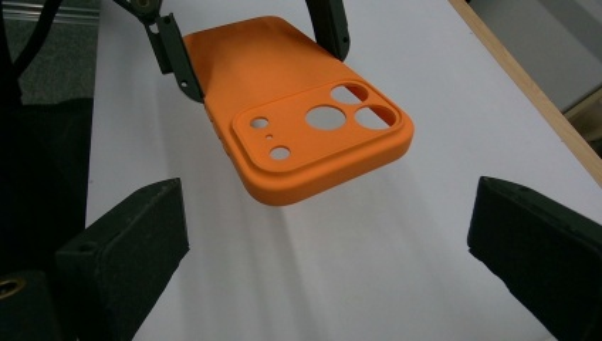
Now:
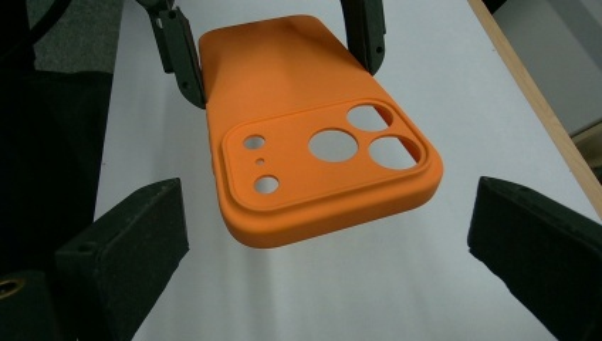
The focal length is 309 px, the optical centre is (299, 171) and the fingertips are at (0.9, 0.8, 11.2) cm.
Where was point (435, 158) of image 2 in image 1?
[407, 119]
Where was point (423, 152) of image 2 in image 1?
[397, 115]
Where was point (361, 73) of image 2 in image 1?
[333, 60]
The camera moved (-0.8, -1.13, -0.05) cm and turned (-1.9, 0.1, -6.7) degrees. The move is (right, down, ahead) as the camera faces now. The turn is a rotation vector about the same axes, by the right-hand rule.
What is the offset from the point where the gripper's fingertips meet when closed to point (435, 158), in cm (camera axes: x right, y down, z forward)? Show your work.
In image 1: (407, 119)
Lens distortion: small
With the camera's turn undone = (407, 119) rotated by (1.9, -0.1, 6.7) degrees = (413, 121)
Disparity in y = 121 - 158 = -37 px
Pixels from centre = 121 - 171 = -50 px
Depth = (focal length * move down - pixels from centre * move ahead) / disparity = (309 * (-1.13) - (-50) * (-0.05)) / (-37) = (-349.17 - 2.5) / (-37) = -351.67 / (-37) = 9.5 cm
Right of the camera = (x - centre x) * depth / focal length = (435 - 299) * 9.5 / 309 = 4.2 cm
Down from the camera = (y - centre y) * depth / focal length = (158 - 171) * 9.5 / 309 = -0.4 cm
Offset = (right, down, depth) - fingertips = (4.2, -0.4, 9.5) - (0.9, 0.8, 11.2) = (3.3, -1.2, -1.7) cm
Between the fingers? maybe
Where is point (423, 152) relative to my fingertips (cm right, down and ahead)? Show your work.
In image 1: (397, 115)
Lens distortion: small
With the camera's turn undone = (397, 115) rotated by (1.9, -0.1, 6.7) degrees = (403, 116)
Disparity in y = 116 - 152 = -36 px
Pixels from centre = 116 - 171 = -55 px
Depth = (focal length * move down - pixels from centre * move ahead) / disparity = (309 * (-1.13) - (-55) * (-0.05)) / (-36) = (-349.17 - 2.75) / (-36) = -351.92 / (-36) = 9.8 cm
Right of the camera = (x - centre x) * depth / focal length = (423 - 299) * 9.8 / 309 = 3.9 cm
Down from the camera = (y - centre y) * depth / focal length = (152 - 171) * 9.8 / 309 = -0.6 cm
Offset = (right, down, depth) - fingertips = (3.9, -0.6, 9.8) - (0.9, 0.8, 11.2) = (3.0, -1.4, -1.4) cm
Between the fingers? maybe
